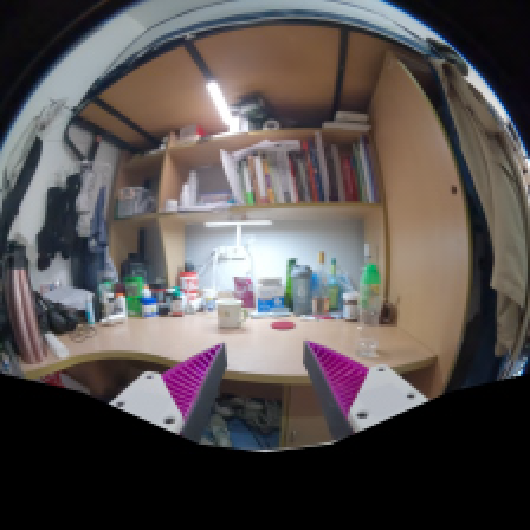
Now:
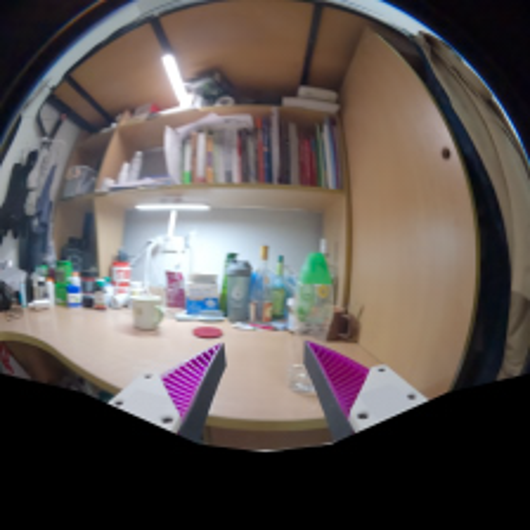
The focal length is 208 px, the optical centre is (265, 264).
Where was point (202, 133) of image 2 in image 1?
[257, 157]
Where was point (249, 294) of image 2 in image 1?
[311, 292]
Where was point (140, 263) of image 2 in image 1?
[207, 272]
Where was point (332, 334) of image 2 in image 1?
[380, 319]
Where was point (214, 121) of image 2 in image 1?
[266, 146]
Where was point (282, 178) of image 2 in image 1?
[332, 196]
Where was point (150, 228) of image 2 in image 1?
[211, 239]
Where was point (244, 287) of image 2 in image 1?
[307, 286]
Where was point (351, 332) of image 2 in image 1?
[391, 317]
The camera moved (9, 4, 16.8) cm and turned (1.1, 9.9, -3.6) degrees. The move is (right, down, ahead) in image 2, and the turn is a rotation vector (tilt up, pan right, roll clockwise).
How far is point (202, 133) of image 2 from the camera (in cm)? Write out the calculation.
Match in image 1: (257, 157)
Lens distortion: too large to triangulate
Estimated depth ≈ 63.5 cm
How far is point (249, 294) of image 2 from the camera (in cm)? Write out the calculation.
Match in image 1: (311, 292)
Lens distortion: small
Corrected for the turn = (311, 292) rotated by (-1.1, -9.9, 3.6) degrees = (273, 297)
Shift in x = 273 − 249 = 24 px
Pixels from centre = 273 − 265 = 8 px
Depth = (focal length × move right − pixels from centre × move ahead) ÷ shift = (208 × 9 − 8 × 16.8) ÷ 24 = (1872 − 134.4) ÷ 24 = 1737.6 ÷ 24 = 72.4 cm
